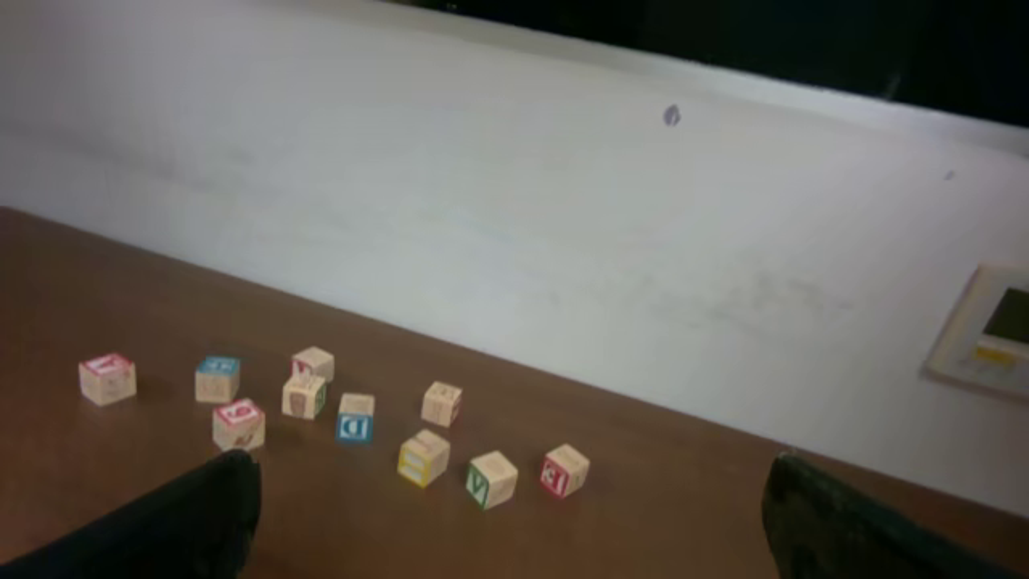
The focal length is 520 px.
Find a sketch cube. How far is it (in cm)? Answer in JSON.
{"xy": [219, 369], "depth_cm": 48.0}
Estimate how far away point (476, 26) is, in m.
0.584
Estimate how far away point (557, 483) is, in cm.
45.7
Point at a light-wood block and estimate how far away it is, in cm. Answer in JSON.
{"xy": [491, 483], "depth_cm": 41.8}
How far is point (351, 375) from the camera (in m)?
0.574
